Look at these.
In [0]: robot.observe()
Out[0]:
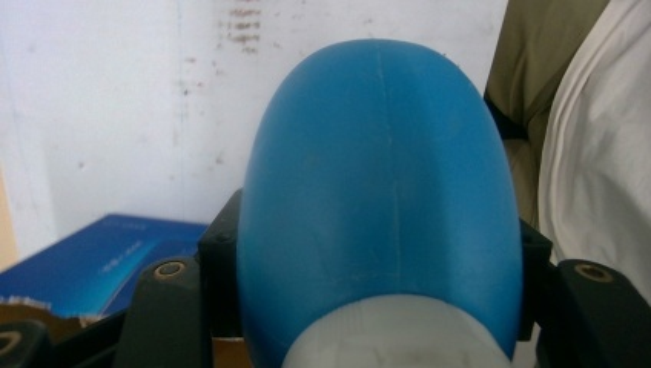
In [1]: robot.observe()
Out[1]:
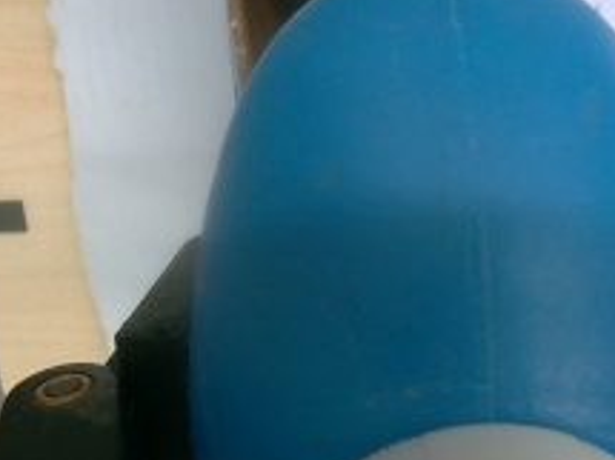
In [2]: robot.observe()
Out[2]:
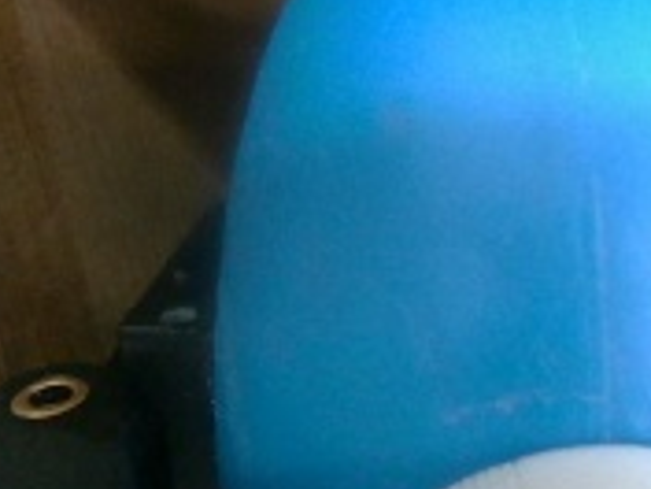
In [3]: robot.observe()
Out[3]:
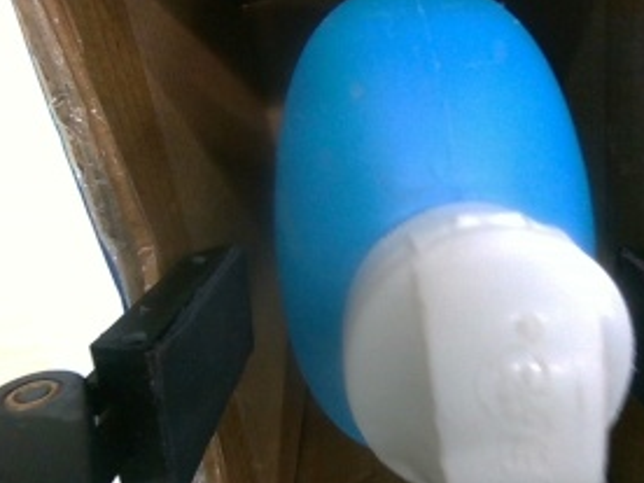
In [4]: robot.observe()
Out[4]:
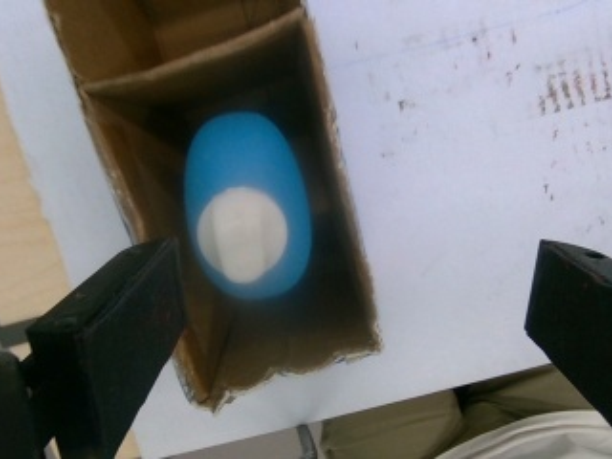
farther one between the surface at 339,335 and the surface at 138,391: The surface at 339,335.
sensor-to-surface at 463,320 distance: 368 mm.
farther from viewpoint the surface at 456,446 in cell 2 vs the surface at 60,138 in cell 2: The surface at 60,138 in cell 2.
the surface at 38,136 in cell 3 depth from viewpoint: 259 mm.
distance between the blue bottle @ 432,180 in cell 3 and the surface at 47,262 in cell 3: 264 mm.
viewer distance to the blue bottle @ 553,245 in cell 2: 66 mm.
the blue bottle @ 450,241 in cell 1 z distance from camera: 64 mm.
